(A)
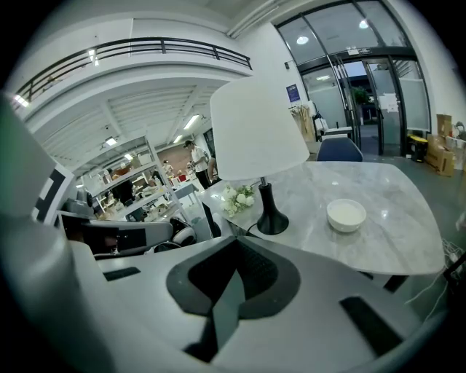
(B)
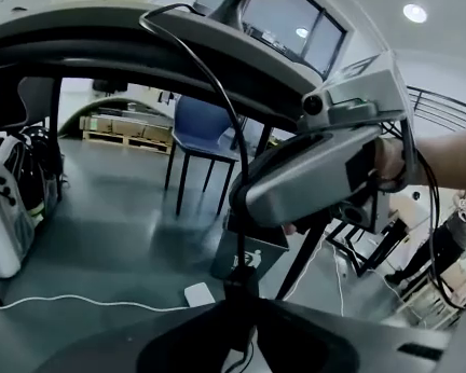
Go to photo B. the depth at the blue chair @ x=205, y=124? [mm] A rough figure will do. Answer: 1210
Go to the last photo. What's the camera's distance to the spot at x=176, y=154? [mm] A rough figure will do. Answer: 2139
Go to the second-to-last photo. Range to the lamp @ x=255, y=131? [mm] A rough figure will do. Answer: 160
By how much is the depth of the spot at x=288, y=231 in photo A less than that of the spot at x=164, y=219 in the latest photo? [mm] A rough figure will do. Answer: 640
